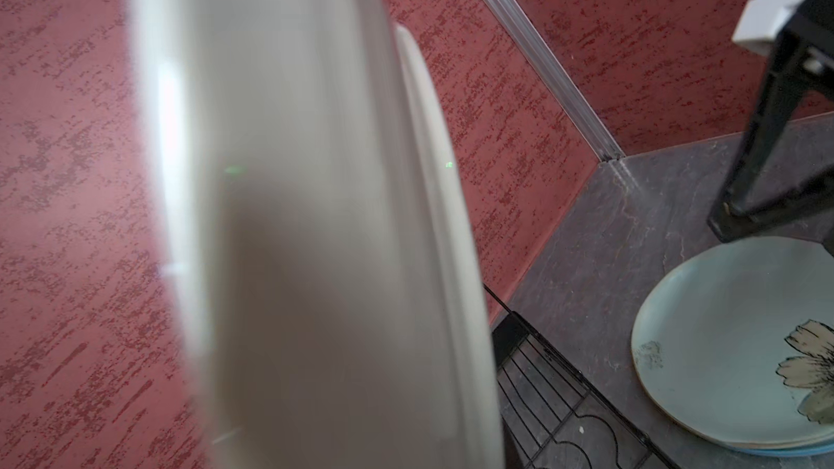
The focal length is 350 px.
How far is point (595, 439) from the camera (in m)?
0.364
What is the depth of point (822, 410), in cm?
25.5
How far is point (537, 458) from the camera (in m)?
0.399
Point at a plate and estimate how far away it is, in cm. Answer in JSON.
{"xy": [784, 350], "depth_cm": 29.8}
